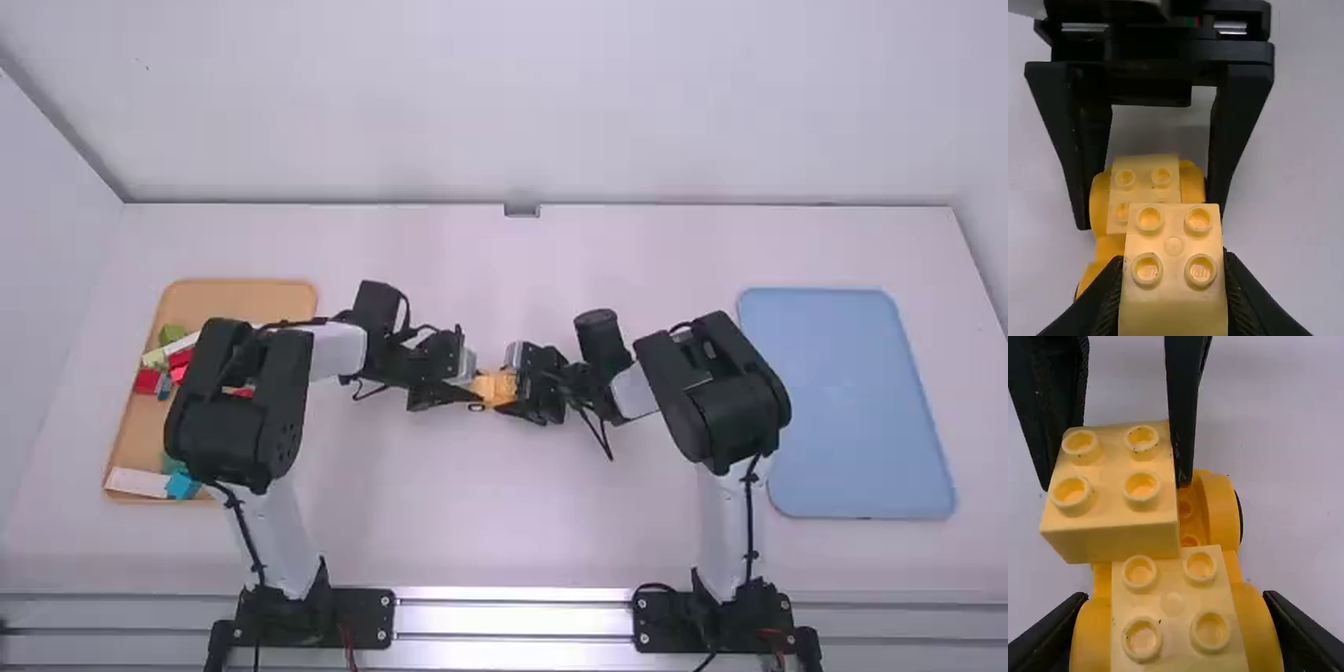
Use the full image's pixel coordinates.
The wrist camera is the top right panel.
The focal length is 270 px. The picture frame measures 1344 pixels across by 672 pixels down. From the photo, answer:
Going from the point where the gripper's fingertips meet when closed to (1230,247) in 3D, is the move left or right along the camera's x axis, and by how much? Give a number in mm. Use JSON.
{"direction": "right", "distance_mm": 30}

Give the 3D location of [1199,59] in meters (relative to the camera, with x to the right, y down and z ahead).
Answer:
(0.009, -0.042, 0.106)

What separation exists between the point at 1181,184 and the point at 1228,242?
0.049 metres

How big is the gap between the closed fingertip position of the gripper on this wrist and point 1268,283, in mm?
67

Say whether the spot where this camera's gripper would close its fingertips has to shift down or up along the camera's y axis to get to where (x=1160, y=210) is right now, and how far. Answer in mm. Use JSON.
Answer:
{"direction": "up", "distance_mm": 21}

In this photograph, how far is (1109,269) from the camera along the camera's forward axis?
79 millimetres

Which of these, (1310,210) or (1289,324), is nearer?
(1289,324)

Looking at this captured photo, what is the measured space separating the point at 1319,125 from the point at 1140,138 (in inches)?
4.83

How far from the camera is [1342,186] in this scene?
0.534 ft

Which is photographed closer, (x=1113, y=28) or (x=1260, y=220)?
(x=1113, y=28)

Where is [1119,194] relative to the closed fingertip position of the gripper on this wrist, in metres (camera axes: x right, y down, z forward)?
(-0.024, -0.024, 0.024)

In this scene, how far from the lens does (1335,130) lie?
0.185 m

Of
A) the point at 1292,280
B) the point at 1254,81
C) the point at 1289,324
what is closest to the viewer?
the point at 1289,324

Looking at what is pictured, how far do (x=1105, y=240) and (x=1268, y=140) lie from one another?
0.123 metres

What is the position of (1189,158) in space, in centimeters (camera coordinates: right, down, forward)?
(0.9, -0.6, 17.7)

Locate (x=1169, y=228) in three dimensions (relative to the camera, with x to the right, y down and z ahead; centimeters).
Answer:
(-0.2, 2.0, 9.1)

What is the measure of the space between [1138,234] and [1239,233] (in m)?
0.077

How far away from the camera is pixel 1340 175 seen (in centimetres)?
16.7

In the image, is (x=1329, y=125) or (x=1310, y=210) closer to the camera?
(x=1310, y=210)

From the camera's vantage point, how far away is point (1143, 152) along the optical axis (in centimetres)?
18.1

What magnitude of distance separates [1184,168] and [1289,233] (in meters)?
0.071

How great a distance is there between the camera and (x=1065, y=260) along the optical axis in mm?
145

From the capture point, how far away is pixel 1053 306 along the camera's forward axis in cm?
13.4

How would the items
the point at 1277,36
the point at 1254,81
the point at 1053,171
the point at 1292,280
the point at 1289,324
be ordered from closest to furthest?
the point at 1289,324 → the point at 1254,81 → the point at 1292,280 → the point at 1053,171 → the point at 1277,36

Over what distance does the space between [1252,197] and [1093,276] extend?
0.323ft

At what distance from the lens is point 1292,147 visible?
178mm

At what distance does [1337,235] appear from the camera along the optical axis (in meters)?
0.148
